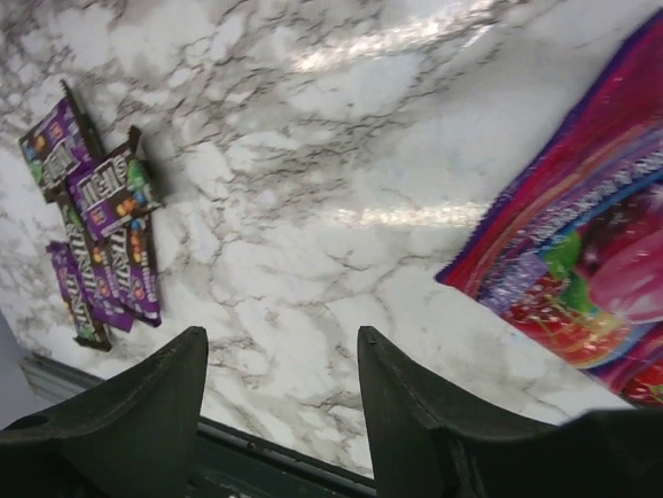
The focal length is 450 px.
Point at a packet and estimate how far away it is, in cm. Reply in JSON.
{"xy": [91, 332], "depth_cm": 50.4}
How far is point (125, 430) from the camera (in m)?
0.08
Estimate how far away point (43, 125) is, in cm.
38.0
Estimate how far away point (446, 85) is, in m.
0.20
